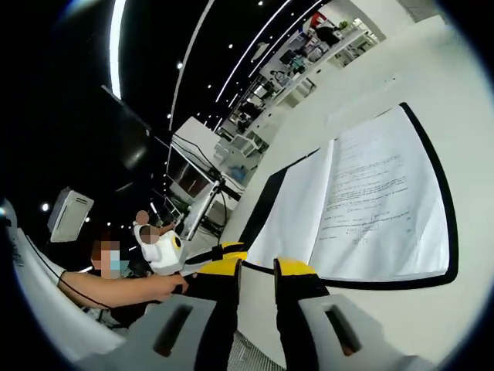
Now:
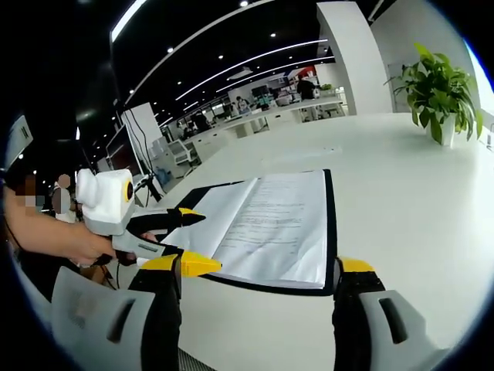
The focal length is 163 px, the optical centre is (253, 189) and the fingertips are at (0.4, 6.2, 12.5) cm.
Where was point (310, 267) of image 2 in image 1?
[433, 247]
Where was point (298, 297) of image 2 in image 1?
[422, 291]
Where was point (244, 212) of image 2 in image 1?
[335, 188]
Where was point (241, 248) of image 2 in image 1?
[344, 237]
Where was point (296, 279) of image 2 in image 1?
[419, 269]
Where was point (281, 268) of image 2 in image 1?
[400, 256]
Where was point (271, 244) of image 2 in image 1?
[379, 223]
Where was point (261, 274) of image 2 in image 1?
[376, 269]
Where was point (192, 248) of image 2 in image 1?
[285, 250]
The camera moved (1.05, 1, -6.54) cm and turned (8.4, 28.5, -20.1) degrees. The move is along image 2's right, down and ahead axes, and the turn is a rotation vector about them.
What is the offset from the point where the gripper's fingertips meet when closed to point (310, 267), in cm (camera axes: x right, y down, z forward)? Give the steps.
Match in image 1: (433, 247)
Lens distortion: too large to triangulate
Estimated depth ≈ 18.0 cm
Right of the camera ≈ 7.1 cm
Down from the camera ≈ 9.8 cm
From the fingertips = (right, down, depth) - fingertips = (7.1, 9.8, 18.0) - (0.4, 6.2, 12.5) = (6.7, 3.6, 5.5) cm
Between the fingers? no
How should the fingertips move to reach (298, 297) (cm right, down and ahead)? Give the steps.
Match in image 1: (422, 291)
Lens distortion: too large to triangulate
Estimated depth ≈ 16.4 cm
Right of the camera ≈ 5.5 cm
Down from the camera ≈ 13.5 cm
From the fingertips = (right, down, depth) - fingertips = (5.5, 13.5, 16.4) - (0.4, 6.2, 12.5) = (5.1, 7.3, 3.9) cm
Between the fingers? no
